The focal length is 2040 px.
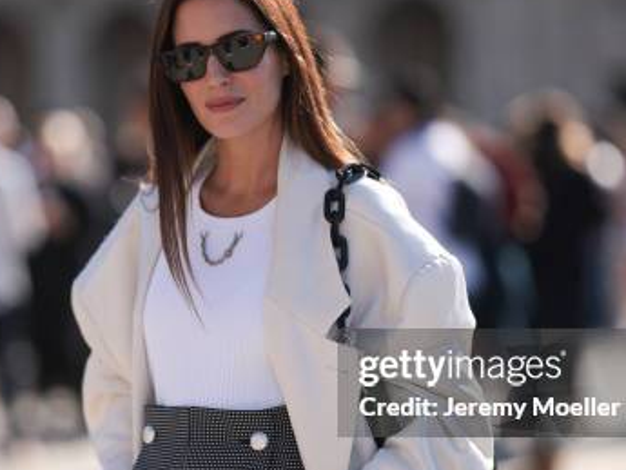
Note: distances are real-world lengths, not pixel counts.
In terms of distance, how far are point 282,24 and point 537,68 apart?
112 feet

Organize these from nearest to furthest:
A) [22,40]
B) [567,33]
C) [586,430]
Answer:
[586,430]
[567,33]
[22,40]

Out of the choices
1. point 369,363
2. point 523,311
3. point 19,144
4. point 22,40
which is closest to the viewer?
point 369,363

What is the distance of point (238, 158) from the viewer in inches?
144

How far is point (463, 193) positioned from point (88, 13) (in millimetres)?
32994

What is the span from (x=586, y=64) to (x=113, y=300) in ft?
111

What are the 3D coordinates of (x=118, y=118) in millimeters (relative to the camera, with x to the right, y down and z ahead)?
(-4094, -2450, 42848)

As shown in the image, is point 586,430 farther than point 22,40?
No

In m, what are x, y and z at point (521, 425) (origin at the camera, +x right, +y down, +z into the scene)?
(0.44, 0.40, 4.28)

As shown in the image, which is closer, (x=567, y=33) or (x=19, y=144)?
(x=19, y=144)

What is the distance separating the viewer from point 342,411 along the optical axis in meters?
3.41

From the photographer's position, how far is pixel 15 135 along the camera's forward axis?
1484cm

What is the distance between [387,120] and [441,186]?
1.54 ft

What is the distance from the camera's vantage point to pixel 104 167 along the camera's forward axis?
17516mm

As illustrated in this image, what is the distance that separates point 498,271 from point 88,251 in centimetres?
396

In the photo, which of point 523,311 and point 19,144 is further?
point 19,144

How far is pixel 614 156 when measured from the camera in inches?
570

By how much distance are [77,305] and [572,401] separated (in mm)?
1362

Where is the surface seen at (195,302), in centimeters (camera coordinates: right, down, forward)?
(-21, 12, 354)

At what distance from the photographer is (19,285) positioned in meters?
12.6

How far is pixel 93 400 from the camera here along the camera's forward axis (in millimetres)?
3783

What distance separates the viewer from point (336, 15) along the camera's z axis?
3941 centimetres

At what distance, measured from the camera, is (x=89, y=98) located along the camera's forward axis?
42519mm
